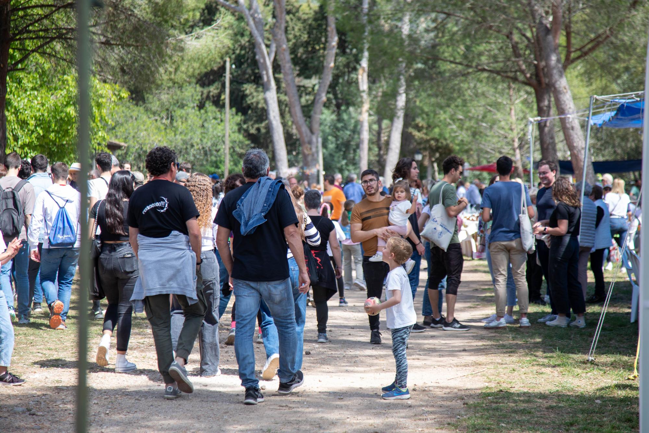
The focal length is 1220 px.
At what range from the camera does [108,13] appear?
45.5ft

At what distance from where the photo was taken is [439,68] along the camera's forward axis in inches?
1304

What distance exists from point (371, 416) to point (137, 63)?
13.4 meters

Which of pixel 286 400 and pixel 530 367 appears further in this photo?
pixel 530 367

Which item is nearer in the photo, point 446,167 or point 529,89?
point 446,167

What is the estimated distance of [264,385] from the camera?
1033cm

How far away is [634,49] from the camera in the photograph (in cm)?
2669

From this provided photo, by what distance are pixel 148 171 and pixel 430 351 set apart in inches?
188

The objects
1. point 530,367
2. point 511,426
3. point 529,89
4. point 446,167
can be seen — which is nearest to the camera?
point 511,426

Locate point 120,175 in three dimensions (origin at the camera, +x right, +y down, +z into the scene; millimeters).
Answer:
(-1877, -376, 11219)

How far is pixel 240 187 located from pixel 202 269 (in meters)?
1.39

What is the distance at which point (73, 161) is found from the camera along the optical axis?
24.9m

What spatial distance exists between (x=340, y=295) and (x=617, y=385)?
30.3ft

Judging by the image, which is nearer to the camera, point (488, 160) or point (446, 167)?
point (446, 167)

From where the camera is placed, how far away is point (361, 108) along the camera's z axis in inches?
2372

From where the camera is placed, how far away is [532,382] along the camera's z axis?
10453mm

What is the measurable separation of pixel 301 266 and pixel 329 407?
1.09m

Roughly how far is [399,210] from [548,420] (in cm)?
496

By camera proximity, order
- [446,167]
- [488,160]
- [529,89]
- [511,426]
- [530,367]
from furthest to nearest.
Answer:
[488,160], [529,89], [446,167], [530,367], [511,426]

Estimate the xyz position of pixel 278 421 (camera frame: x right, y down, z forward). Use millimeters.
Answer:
(-316, 1420, 8469)

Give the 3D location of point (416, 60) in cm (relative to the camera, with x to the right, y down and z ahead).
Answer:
(236, -399, 3122)

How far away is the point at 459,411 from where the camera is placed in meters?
8.95

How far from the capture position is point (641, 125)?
18844mm
